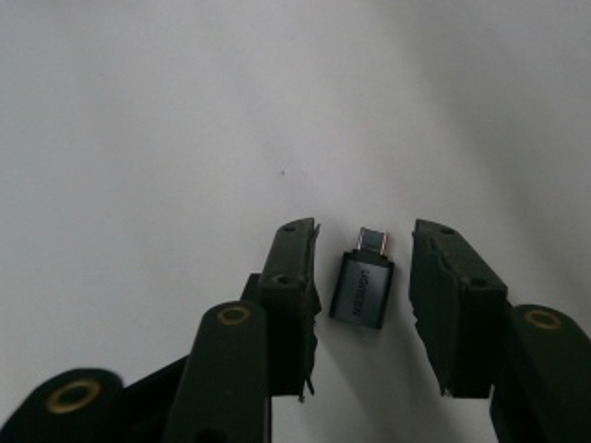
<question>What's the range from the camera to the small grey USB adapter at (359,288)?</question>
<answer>~10.4 centimeters.</answer>
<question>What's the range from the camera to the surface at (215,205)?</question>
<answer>~12.6 centimeters.</answer>
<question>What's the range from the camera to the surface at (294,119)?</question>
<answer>~13.0 centimeters.</answer>
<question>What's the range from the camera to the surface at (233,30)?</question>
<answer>~14.2 centimeters.</answer>
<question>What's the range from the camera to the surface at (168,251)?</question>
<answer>~12.5 centimeters.</answer>
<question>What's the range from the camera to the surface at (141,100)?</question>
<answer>~14.0 centimeters.</answer>
